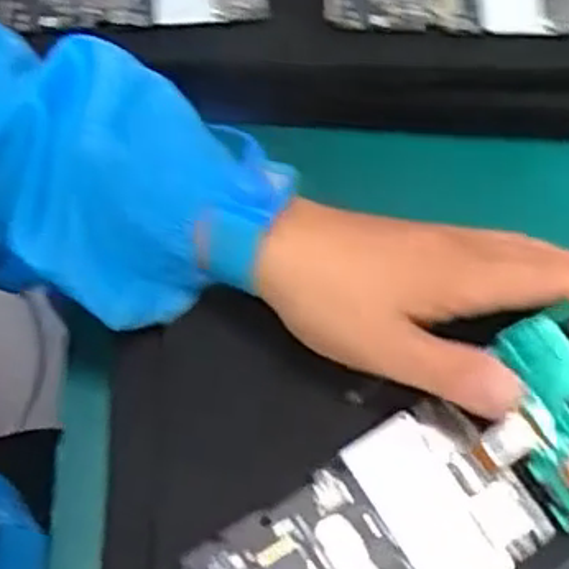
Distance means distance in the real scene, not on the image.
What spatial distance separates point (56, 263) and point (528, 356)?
0.613 feet

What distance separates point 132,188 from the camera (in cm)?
36.2

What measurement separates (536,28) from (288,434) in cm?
23.8

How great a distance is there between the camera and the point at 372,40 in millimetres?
455

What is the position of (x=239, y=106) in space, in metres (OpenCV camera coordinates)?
(-0.023, -0.091, 0.471)

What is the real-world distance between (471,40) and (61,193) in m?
0.219

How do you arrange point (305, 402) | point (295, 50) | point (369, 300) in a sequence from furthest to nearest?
point (295, 50) > point (305, 402) > point (369, 300)

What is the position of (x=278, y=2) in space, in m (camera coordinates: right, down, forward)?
(-0.003, -0.143, 0.463)

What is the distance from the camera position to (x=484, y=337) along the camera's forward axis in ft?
1.201

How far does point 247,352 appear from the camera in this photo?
1.294ft

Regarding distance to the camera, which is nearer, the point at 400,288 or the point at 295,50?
the point at 400,288

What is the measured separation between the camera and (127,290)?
1.235ft

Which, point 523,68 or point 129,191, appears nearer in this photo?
point 129,191

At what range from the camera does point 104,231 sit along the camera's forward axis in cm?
36.4

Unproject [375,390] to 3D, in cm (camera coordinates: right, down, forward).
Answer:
(3.7, 4.3, 38.1)

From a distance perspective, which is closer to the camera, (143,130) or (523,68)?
(143,130)

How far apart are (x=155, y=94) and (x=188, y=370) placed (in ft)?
0.384

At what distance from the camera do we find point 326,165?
500 mm

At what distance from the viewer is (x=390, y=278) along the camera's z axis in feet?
1.162

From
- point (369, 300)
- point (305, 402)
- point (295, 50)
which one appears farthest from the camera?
point (295, 50)

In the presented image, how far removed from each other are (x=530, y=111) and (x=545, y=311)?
0.155 metres

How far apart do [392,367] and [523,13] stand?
21.2cm

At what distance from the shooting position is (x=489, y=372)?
0.348 m
